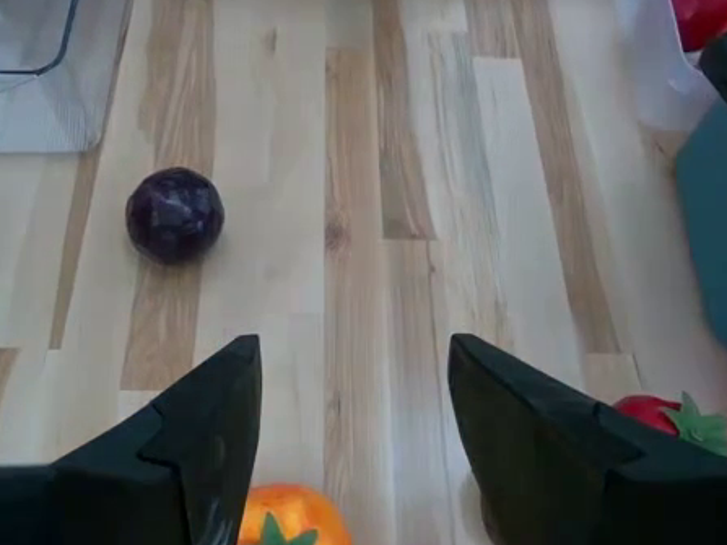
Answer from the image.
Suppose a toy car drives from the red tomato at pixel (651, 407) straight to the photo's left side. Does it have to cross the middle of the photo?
yes
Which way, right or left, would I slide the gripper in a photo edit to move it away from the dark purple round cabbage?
right
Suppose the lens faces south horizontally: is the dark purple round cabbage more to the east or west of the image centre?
east
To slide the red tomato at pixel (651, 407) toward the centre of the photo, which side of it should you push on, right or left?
right
